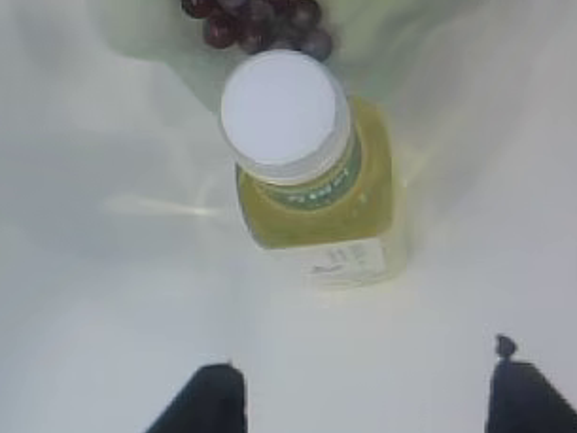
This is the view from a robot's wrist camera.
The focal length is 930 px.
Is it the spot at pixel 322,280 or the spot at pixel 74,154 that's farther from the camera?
The spot at pixel 74,154.
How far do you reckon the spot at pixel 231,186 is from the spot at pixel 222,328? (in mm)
Approx. 75 mm.
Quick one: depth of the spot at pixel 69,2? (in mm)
Approx. 539 mm.
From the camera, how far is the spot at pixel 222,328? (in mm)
Approx. 484 mm.
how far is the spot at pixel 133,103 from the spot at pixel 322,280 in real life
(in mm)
Approx. 156 mm.
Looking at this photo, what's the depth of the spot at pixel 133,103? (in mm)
Approx. 519 mm.
